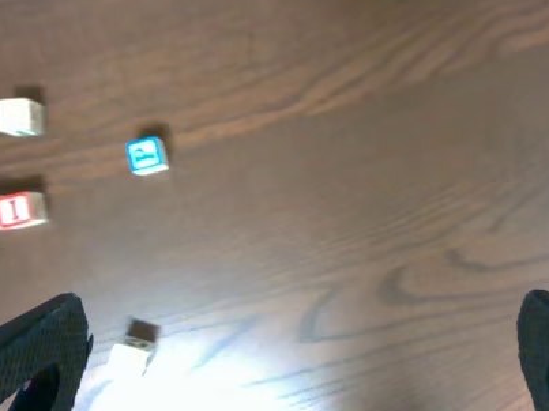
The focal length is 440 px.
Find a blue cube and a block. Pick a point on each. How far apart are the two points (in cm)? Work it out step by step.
Blue cube: at (146, 154), depth ≈ 42.5 cm
Block: at (19, 112), depth ≈ 42.3 cm
Gap in the image plane ≈ 12.9 cm
Depth gap = 42.5 − 42.3 = 0.2 cm
Distance = √(gap in the image plane² + depth gap²) = √(12.9² + 0.2²) = 12.9 cm
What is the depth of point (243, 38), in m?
0.47
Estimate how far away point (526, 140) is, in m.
0.48
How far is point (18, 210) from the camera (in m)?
0.41
